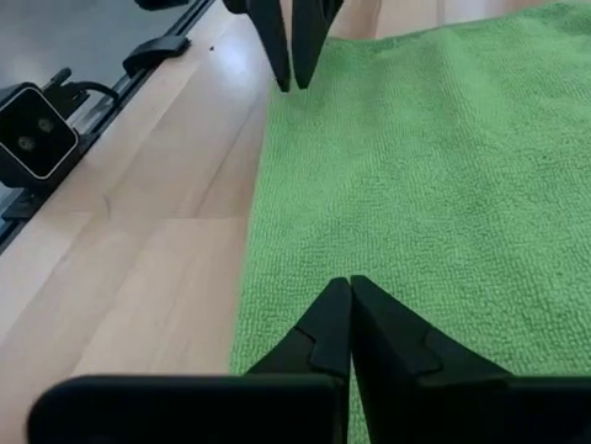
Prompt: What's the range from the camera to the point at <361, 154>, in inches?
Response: 7.8 in.

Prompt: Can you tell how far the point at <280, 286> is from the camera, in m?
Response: 0.159 m.

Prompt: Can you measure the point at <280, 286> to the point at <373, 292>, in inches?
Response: 2.8 in.

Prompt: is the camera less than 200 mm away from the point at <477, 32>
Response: Nope.

